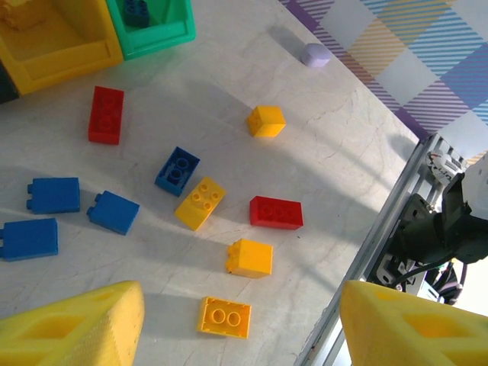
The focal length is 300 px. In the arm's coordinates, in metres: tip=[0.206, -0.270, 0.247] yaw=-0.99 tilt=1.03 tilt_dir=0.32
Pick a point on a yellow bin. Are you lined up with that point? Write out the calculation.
Yellow bin: pixel (55, 41)
Going straight down, the gripper lands at: (144, 335)
Error right in the image ≈ -0.158 m
Error up in the image ≈ 0.320 m
Image right, in the arm's axes = (cos(yaw), sin(yaw)) = (cos(-0.99), sin(-0.99)) = (0.549, -0.836)
Image up, in the arm's axes = (-sin(yaw), cos(yaw)) = (0.836, 0.549)
Move = error right × image right + error up × image up = -0.158 × (0.549, -0.836) + 0.320 × (0.836, 0.549) = (0.181, 0.308) m
New position = tip + move = (0.206, -0.270) + (0.181, 0.308) = (0.387, 0.038) m
Distance to move = √(0.181² + 0.308²) = 0.357 m
Lined up (within 0.02 m)? 0.357 ≥ 0.02, so no
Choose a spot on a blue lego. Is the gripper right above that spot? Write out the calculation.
Blue lego: pixel (173, 177)
Going straight down, the gripper lands at: (144, 335)
Error right in the image ≈ 0.004 m
Error up in the image ≈ 0.156 m
Image right, in the arm's axes = (cos(yaw), sin(yaw)) = (cos(-0.99), sin(-0.99)) = (0.549, -0.836)
Image up, in the arm's axes = (-sin(yaw), cos(yaw)) = (0.836, 0.549)
Move = error right × image right + error up × image up = 0.004 × (0.549, -0.836) + 0.156 × (0.836, 0.549) = (0.133, 0.082) m
New position = tip + move = (0.206, -0.270) + (0.133, 0.082) = (0.339, -0.188) m
Distance to move = √(0.133² + 0.082²) = 0.156 m
Lined up (within 0.02 m)? 0.156 ≥ 0.02, so no
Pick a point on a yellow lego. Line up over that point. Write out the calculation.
Yellow lego: pixel (223, 316)
Going straight down, the gripper lands at: (144, 335)
Error right in the image ≈ 0.069 m
Error up in the image ≈ 0.017 m
Image right, in the arm's axes = (cos(yaw), sin(yaw)) = (cos(-0.99), sin(-0.99)) = (0.549, -0.836)
Image up, in the arm's axes = (-sin(yaw), cos(yaw)) = (0.836, 0.549)
Move = error right × image right + error up × image up = 0.069 × (0.549, -0.836) + 0.017 × (0.836, 0.549) = (0.052, -0.048) m
New position = tip + move = (0.206, -0.270) + (0.052, -0.048) = (0.258, -0.318) m
Distance to move = √(0.052² + (-0.048)²) = 0.071 m
Lined up before the move (within 0.02 m)? 0.071 ≥ 0.02, so no
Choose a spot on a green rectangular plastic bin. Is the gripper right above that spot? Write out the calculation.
Green rectangular plastic bin: pixel (171, 22)
Going straight down, the gripper lands at: (144, 335)
Error right in the image ≈ -0.028 m (as if seen from straight overhead; perspective puts the point's pixel right of the landing spot)
Error up in the image ≈ 0.374 m
Image right, in the arm's axes = (cos(yaw), sin(yaw)) = (cos(-0.99), sin(-0.99)) = (0.549, -0.836)
Image up, in the arm's axes = (-sin(yaw), cos(yaw)) = (0.836, 0.549)
Move = error right × image right + error up × image up = -0.028 × (0.549, -0.836) + 0.374 × (0.836, 0.549) = (0.297, 0.229) m
New position = tip + move = (0.206, -0.270) + (0.297, 0.229) = (0.503, -0.041) m
Distance to move = √(0.297² + 0.229²) = 0.375 m
Lined up (within 0.02 m)? 0.375 ≥ 0.02, so no
